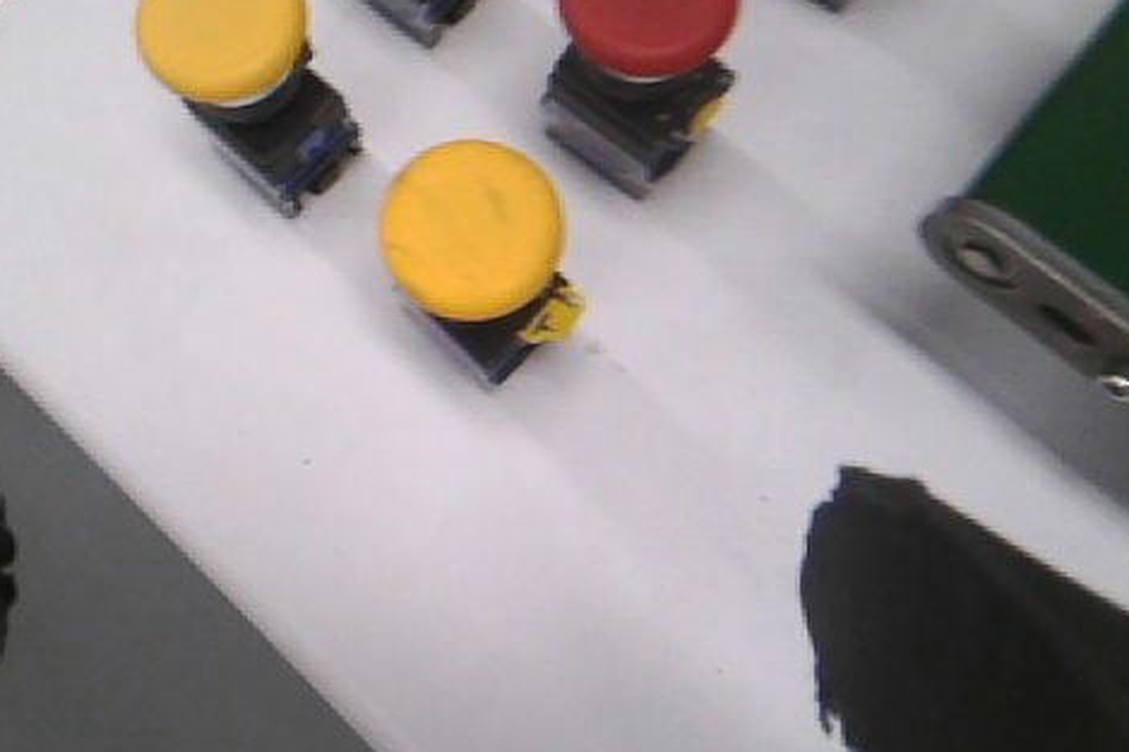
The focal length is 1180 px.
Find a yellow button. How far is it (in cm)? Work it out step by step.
Position in the image: (222, 15)
Edges: (138, 22), (306, 22)
Span in the image = 306 - 138 = 168 px
Actual span ≈ 3.8 cm
Depth = focal length · actual span / span in the image = 1180 · 3.8 / 168 = 26.7 cm
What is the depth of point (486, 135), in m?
0.319
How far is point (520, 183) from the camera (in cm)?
24.6
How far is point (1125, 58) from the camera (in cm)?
25.0
